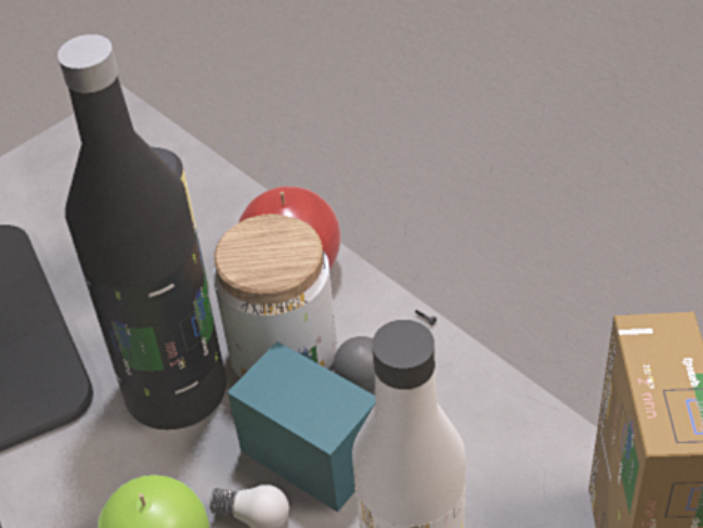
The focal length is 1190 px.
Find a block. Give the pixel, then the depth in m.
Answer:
(300, 423), 0.750 m

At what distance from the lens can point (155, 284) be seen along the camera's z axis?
72.6 centimetres

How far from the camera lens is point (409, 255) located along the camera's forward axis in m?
2.029

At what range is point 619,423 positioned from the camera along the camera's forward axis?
0.663 meters

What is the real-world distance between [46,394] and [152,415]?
0.280 ft

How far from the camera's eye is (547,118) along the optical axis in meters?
2.246

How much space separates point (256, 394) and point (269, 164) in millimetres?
1468

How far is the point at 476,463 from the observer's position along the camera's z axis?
31.56 inches

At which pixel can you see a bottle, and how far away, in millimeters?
[409,484], 619 millimeters

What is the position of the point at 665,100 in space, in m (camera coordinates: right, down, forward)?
(0.581, -0.305, 2.260)

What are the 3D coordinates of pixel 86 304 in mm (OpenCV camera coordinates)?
(-206, 32, 918)

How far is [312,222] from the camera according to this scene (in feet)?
2.857

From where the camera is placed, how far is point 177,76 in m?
2.408

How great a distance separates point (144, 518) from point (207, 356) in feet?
0.432

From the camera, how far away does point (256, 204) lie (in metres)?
0.884

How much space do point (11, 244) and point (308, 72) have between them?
58.83 inches
